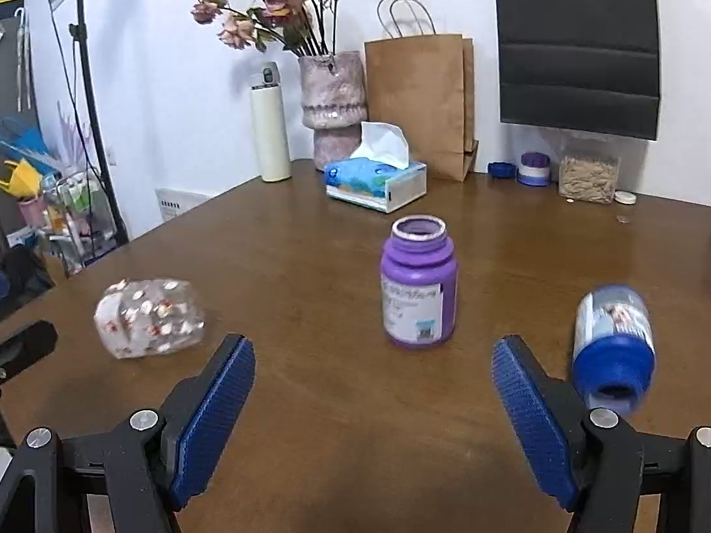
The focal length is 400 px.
Prompt: Splitting the picture with one vertical line so the purple bottle near (419,288) and the blue bottle near (614,343) land on different sides, which side gets the blue bottle near (614,343): right or left?
Response: Right.

Prompt: If this photo were flipped left-to-right, would the blue bottle near (614,343) appear to the right or left of the purple bottle near (419,288)?
Response: Left.

